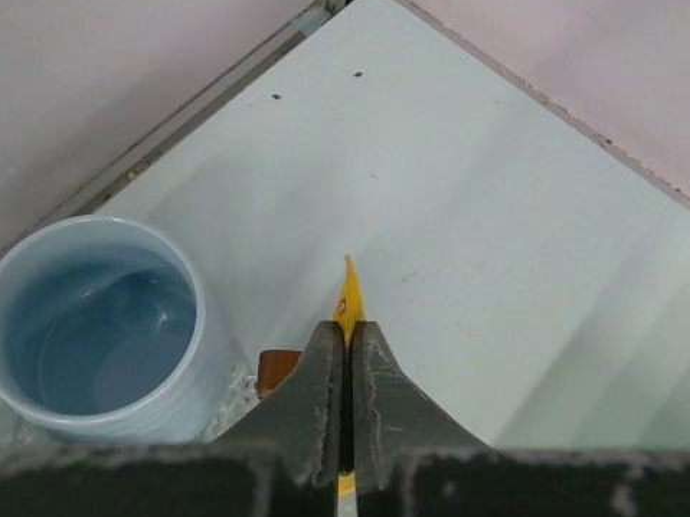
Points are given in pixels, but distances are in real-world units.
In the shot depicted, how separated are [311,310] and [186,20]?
0.204 m

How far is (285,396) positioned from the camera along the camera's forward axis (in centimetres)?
9.7

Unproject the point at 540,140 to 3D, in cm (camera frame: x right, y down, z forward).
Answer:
(13.6, -8.2, 42.7)

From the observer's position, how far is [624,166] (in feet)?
1.397

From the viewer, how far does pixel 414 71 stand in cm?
44.0

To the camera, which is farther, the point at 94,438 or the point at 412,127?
the point at 412,127

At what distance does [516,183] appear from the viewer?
0.412 m

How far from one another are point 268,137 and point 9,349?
20.3 cm

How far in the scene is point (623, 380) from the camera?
36.2cm

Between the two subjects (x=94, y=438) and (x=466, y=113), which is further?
(x=466, y=113)

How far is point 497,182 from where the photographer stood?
41.0 cm

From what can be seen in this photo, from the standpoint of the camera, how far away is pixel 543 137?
428mm

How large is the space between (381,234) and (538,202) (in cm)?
11.0

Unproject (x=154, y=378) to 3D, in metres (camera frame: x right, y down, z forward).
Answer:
(-0.100, 0.063, 0.330)

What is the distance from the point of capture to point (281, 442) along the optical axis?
0.259 ft

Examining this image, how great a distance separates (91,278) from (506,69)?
1.092 ft

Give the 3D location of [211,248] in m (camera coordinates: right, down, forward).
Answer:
(-0.079, -0.006, 0.368)

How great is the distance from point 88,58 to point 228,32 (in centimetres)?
11.9

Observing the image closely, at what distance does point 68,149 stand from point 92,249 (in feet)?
0.435

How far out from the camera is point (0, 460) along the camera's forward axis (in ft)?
0.115

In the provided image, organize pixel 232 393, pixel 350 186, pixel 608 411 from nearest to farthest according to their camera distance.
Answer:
pixel 232 393 < pixel 608 411 < pixel 350 186

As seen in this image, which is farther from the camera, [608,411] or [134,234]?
[608,411]

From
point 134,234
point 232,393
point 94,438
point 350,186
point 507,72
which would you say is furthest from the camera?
point 507,72
